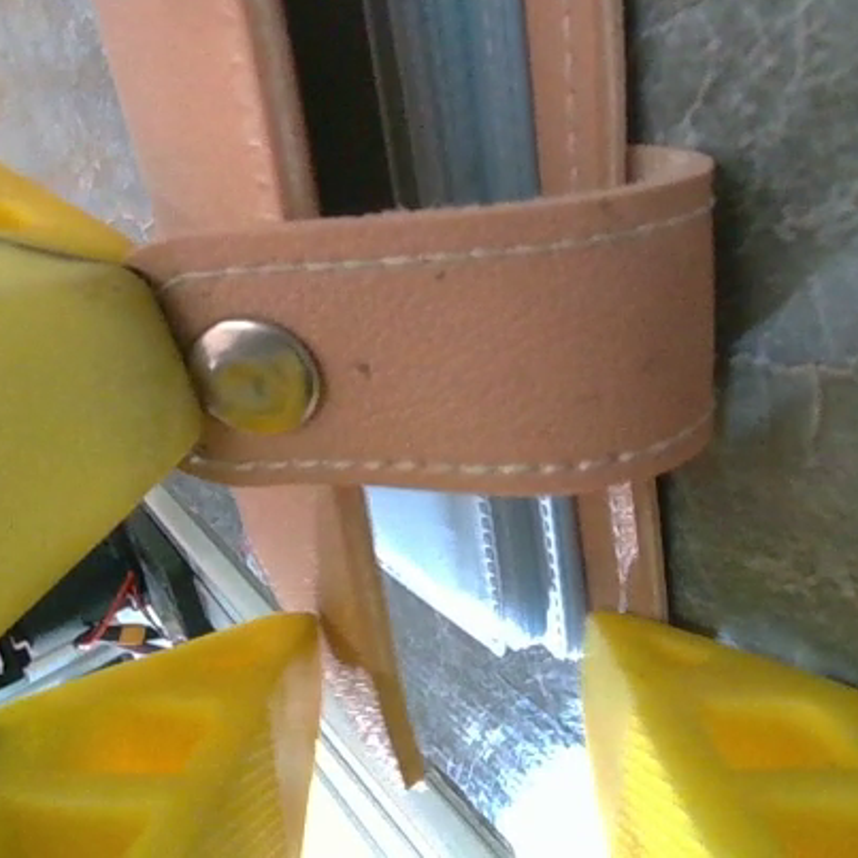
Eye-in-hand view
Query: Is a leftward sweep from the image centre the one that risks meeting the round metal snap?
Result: yes
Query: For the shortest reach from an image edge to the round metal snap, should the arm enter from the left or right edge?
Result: left
